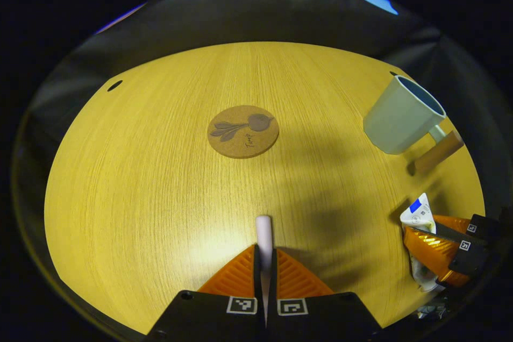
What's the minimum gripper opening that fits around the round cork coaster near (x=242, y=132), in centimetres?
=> 8.5 centimetres.
